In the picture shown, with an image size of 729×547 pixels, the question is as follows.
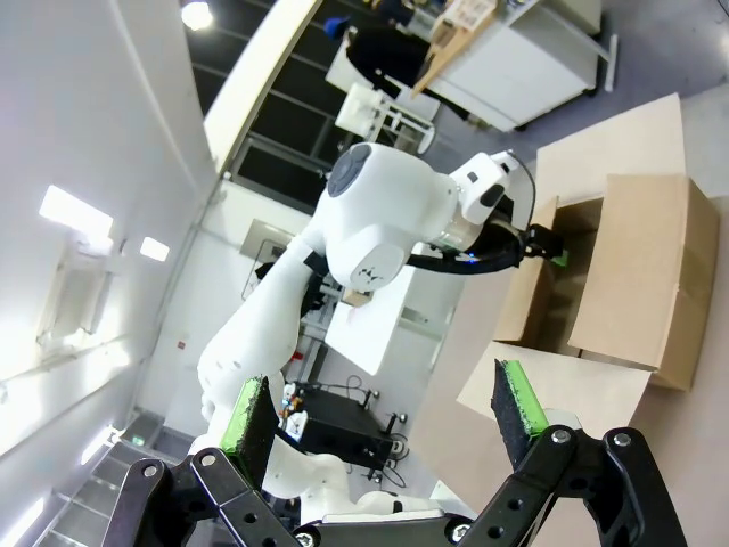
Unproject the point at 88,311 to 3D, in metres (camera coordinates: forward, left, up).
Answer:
(2.520, 1.996, -0.235)

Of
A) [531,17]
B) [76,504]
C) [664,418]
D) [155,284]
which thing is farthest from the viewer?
[155,284]

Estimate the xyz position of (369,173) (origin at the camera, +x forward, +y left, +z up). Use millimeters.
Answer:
(433, -3, 111)

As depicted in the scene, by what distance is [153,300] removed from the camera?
417.3 cm

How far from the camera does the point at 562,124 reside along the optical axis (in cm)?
233.0

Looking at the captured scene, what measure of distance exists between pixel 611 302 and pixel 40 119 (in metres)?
2.038

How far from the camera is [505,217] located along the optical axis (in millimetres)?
513

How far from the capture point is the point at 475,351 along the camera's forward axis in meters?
0.927

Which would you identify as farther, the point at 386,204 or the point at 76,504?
the point at 76,504

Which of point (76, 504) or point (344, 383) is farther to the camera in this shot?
point (344, 383)

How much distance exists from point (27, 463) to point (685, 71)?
451.3 centimetres

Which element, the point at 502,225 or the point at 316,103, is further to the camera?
the point at 316,103

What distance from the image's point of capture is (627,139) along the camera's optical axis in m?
0.507

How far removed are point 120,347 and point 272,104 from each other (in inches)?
138.00

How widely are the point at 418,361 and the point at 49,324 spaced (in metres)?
2.504

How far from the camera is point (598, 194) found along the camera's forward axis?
0.555 metres

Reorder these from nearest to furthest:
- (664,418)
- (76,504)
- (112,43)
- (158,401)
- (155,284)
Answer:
(664,418) < (112,43) < (76,504) < (155,284) < (158,401)

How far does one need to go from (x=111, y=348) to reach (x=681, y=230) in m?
3.948

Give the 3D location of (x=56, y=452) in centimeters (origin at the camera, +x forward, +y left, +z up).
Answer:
(243.4, 246.0, -137.8)

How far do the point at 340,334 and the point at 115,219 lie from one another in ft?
5.909

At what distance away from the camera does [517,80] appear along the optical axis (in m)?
2.322

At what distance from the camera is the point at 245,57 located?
4720 millimetres

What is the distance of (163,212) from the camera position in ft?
11.661
